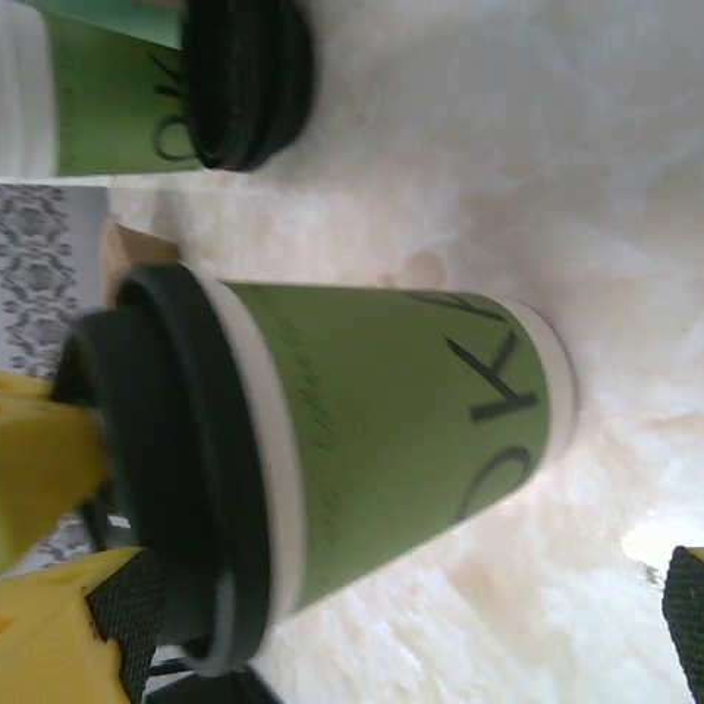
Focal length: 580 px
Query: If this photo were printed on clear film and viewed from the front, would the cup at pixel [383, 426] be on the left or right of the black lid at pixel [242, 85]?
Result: right
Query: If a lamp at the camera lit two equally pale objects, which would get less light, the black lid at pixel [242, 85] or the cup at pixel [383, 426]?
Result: the black lid
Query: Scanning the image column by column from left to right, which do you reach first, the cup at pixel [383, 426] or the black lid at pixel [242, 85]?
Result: the black lid
